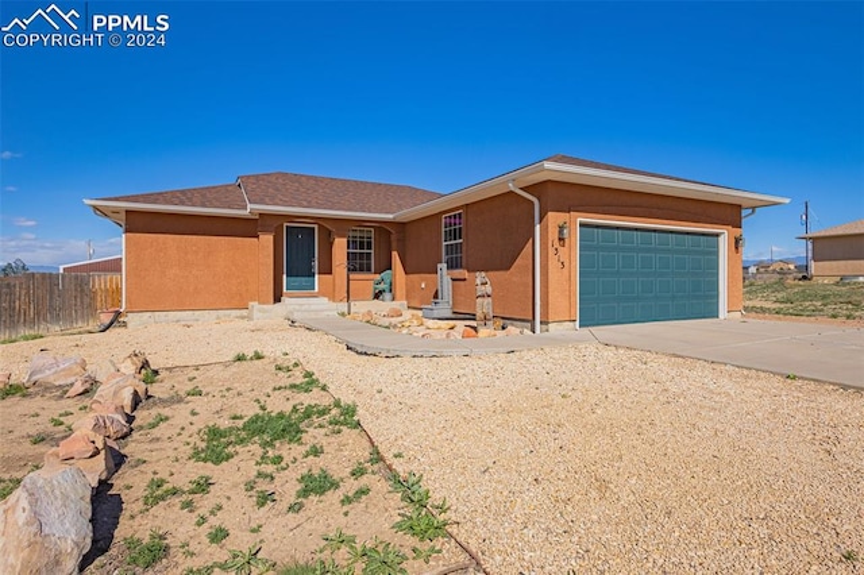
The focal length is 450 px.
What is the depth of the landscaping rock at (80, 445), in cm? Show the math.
Edges: (56, 447), (105, 442)
Physical size ~ 35.5 cm
Size in the image = sqrt((105 - 56)**2 + (447 - 442)**2) = 49 px
Distance from the camera = focal length * physical size / size in the image = 450 * 35.5 / 49 = 326.0 cm
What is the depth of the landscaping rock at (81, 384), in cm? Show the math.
Edges: (90, 375), (67, 398)
Physical size ~ 39.1 cm
Size in the image = sqrt((90 - 67)**2 + (398 - 375)**2) = 33 px
Distance from the camera = focal length * physical size / size in the image = 450 * 39.1 / 33 = 533.2 cm
